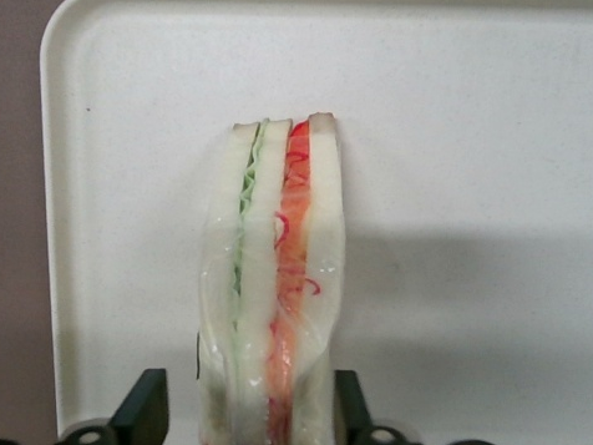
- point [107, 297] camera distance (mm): 236
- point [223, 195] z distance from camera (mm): 183
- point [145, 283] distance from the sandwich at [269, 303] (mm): 102
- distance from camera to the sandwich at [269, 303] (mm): 155
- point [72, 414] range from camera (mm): 242
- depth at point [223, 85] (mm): 219
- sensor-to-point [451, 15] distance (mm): 210
